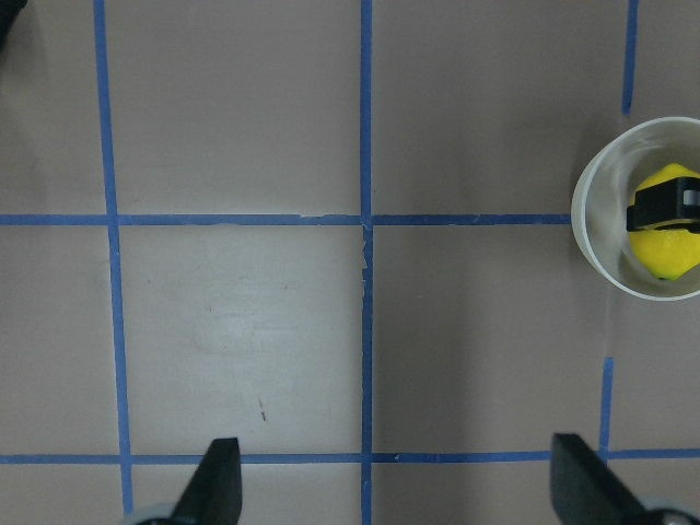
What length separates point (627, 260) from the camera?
493mm

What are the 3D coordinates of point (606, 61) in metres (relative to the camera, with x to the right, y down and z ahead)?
(0.223, -0.180, 0.461)

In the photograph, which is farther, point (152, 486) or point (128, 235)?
point (152, 486)

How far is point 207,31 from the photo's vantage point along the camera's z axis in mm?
456

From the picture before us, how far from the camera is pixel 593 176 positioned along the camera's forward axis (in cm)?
47.8

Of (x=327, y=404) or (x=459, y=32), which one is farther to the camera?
(x=327, y=404)

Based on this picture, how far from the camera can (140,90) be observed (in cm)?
46.4

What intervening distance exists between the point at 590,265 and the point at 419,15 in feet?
0.931

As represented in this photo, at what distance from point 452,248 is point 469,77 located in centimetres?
15.8

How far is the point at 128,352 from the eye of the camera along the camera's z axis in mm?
507

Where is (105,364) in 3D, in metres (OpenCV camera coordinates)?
(-0.253, 0.104, 0.509)

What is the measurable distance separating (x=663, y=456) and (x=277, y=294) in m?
0.435

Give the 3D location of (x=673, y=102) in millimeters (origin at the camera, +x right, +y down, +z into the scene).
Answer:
(288, -146, 468)

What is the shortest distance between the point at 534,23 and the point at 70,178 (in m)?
0.447

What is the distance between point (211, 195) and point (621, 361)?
0.436 metres

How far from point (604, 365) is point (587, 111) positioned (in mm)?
251

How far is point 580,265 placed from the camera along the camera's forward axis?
497 mm

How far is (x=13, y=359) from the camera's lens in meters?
0.507

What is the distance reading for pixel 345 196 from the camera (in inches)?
18.99

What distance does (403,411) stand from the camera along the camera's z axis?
0.520 m

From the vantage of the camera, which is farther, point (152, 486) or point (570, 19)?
point (152, 486)
